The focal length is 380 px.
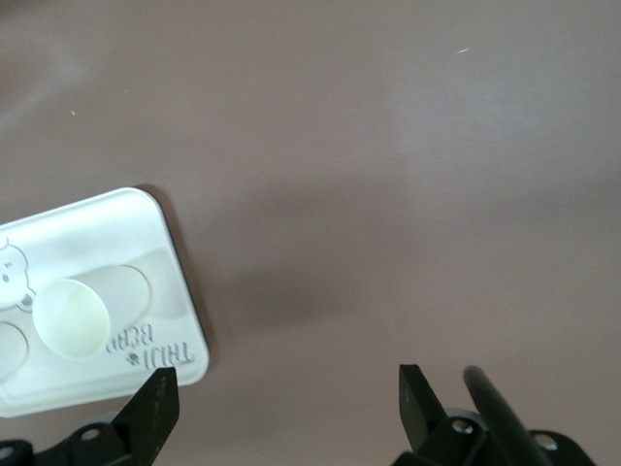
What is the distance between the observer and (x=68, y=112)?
387 millimetres

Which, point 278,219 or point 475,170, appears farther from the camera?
point 278,219

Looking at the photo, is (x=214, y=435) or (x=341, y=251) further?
(x=214, y=435)

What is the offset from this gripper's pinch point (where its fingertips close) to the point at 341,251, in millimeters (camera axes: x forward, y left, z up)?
(206, -38, 43)

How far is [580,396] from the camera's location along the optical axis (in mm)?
360

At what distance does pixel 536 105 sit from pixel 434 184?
10.7cm

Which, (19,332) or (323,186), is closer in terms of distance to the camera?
(323,186)

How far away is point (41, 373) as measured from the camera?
44.6 cm

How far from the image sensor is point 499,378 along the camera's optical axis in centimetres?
36.9

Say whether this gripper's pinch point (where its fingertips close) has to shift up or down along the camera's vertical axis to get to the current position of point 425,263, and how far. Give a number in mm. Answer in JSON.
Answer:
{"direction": "up", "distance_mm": 32}

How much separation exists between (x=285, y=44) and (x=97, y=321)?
306 millimetres

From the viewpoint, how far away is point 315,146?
1.166ft

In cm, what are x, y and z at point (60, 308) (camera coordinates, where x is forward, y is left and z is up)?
(33.7, 22.9, -6.7)

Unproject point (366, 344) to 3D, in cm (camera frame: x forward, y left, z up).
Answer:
(38.3, -5.5, -11.2)

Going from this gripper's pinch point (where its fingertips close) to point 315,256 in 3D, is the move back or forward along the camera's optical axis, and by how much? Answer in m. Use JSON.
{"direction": "forward", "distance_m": 0.211}

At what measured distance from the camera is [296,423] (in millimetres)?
412

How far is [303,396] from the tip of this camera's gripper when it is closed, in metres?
0.27

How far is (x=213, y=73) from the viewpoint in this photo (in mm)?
357

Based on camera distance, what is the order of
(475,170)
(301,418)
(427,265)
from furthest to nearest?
(301,418), (427,265), (475,170)

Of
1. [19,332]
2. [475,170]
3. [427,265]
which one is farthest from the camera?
[19,332]

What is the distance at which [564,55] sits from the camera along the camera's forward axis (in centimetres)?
31.1

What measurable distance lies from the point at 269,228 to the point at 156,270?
13.2cm

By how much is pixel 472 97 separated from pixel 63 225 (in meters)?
0.43

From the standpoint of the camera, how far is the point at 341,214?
0.36 meters

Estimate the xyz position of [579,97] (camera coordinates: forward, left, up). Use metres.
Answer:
(0.315, -0.226, 0.116)

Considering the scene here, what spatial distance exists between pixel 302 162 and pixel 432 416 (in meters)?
0.28

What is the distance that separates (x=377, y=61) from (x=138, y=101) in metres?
0.24
